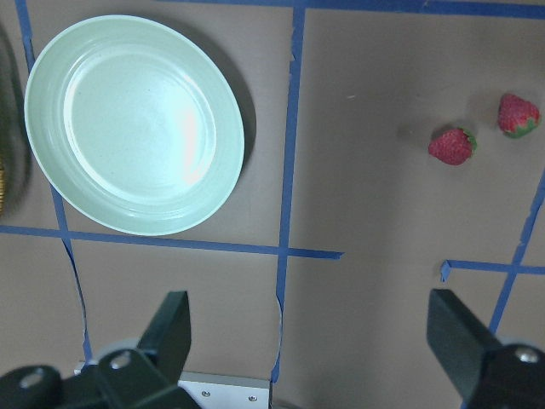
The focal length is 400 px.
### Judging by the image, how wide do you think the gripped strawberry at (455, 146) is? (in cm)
3

